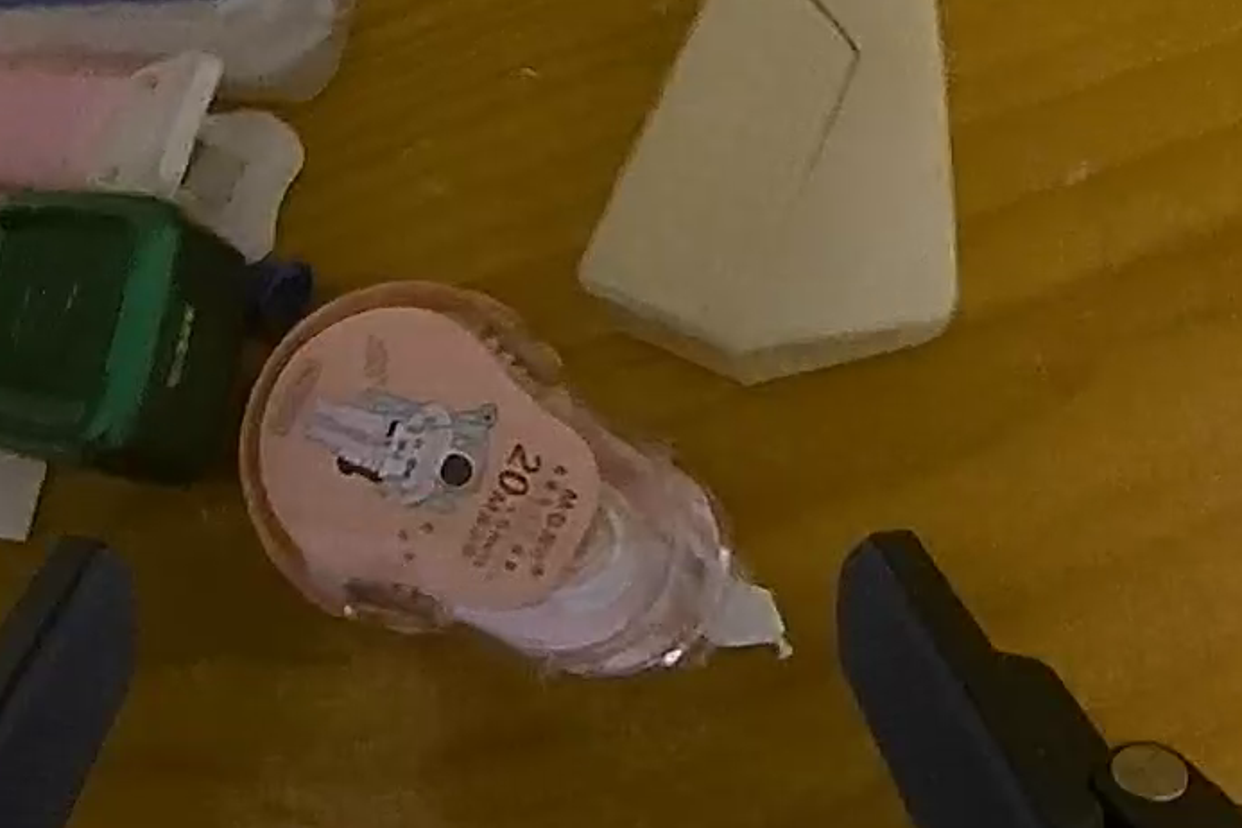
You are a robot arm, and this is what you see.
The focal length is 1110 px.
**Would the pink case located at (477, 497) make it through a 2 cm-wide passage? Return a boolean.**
False

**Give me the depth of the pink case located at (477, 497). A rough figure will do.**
The distance between the lens and the pink case located at (477, 497) is 14 cm.

